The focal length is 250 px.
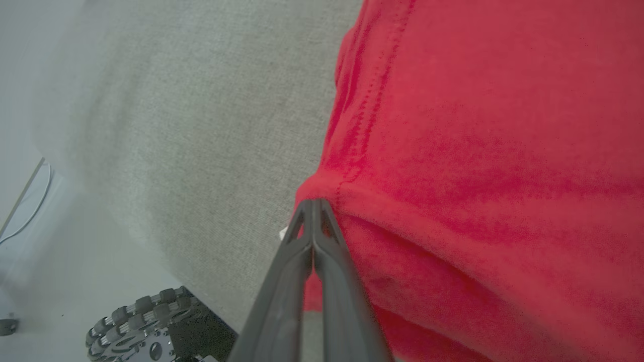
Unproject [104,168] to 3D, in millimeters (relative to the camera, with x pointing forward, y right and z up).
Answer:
(206, -187, 26)

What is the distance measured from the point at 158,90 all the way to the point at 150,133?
0.118 ft

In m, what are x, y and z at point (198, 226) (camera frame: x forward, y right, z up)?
(0.155, -0.077, -0.017)

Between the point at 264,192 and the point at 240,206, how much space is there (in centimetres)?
1.8

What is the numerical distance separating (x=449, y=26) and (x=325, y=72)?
6.2 cm

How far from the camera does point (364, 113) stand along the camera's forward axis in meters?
0.116

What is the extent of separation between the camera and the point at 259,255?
134 mm

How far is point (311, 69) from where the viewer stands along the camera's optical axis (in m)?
0.140

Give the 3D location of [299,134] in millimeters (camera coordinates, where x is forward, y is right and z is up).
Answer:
(136, -12, 36)

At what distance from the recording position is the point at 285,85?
145 mm

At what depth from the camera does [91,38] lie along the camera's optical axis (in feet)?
0.892

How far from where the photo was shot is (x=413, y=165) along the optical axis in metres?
0.104

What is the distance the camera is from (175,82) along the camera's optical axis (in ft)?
0.608

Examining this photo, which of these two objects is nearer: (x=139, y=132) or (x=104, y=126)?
(x=139, y=132)

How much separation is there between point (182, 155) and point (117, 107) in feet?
0.354

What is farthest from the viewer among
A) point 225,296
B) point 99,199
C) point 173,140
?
point 99,199

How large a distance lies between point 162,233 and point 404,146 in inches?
6.46

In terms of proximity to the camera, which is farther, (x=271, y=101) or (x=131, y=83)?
(x=131, y=83)

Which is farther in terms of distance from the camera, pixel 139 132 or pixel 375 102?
pixel 139 132

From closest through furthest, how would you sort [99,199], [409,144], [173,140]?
[409,144] < [173,140] < [99,199]

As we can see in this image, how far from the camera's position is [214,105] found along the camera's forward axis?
0.164 metres

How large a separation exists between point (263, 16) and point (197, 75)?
6.2cm

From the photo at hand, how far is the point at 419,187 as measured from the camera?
4.02 inches
